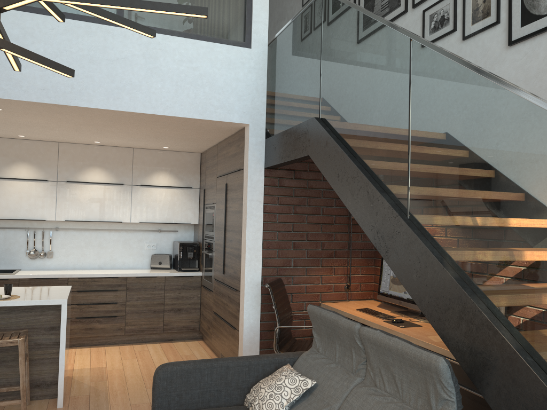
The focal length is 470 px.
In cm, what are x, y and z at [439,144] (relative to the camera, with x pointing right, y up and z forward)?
(78, 28, 222)

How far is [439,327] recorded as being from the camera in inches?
83.1

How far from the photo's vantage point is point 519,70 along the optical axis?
3.21 m

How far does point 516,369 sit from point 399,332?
1666 millimetres

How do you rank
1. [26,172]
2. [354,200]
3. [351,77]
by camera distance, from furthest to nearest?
[26,172] → [351,77] → [354,200]

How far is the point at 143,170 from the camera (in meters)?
6.02

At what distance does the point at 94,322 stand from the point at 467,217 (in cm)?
473

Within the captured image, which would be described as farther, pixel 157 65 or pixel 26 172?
pixel 26 172

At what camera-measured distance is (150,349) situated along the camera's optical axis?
5.45 meters

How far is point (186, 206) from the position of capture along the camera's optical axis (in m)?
6.20

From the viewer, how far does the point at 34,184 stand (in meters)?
5.57

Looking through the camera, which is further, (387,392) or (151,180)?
(151,180)

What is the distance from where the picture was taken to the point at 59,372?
12.2ft

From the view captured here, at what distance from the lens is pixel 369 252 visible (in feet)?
15.6

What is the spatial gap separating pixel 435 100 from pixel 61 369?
3.38 metres

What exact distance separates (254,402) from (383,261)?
209 cm

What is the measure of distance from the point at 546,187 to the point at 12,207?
552 cm

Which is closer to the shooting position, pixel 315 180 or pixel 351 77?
pixel 351 77

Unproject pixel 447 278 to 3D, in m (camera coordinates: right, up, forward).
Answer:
(0.76, -0.32, 2.07)

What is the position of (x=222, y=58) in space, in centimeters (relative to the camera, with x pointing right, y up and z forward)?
(-46, 132, 427)

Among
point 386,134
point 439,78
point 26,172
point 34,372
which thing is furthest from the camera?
point 26,172

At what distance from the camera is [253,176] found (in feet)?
14.3

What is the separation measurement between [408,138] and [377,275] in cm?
254
